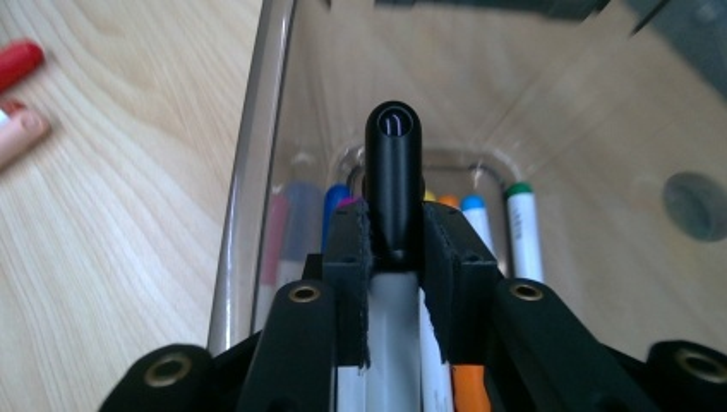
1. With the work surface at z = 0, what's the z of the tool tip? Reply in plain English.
The fingertips are 11 centimeters off the work surface.
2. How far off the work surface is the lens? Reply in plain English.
The camera is 22 centimeters above the work surface.
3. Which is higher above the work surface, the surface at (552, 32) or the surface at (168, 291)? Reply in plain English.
The one that's higher is the surface at (552, 32).
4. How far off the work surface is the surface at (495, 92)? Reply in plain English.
Relative to the work surface, the height of the surface at (495, 92) is 5 centimeters.
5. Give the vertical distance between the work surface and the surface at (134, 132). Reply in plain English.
The surface at (134, 132) is 0 centimeters above the work surface.
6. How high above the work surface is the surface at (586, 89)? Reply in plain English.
Relative to the work surface, the height of the surface at (586, 89) is 8 centimeters.
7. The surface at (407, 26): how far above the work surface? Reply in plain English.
Relative to the work surface, the height of the surface at (407, 26) is 9 centimeters.
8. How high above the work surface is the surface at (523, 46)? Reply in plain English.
Measured up from the work surface, the surface at (523, 46) is at 9 centimeters.
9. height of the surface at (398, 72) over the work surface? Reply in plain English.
Measured up from the work surface, the surface at (398, 72) is at 6 centimeters.
